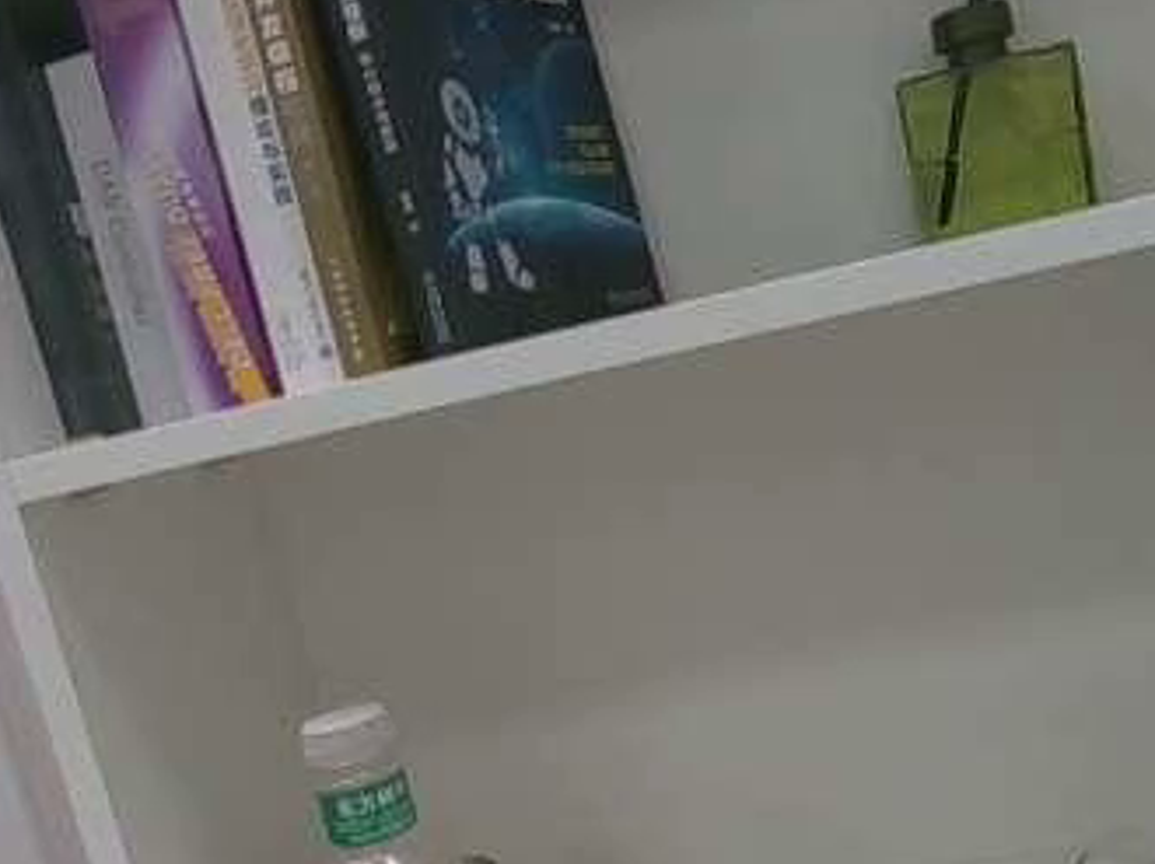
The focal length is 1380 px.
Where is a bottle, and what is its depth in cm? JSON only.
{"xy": [999, 120], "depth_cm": 67.5}
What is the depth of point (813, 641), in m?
0.777
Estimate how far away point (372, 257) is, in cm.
57.5
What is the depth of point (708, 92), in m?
0.719
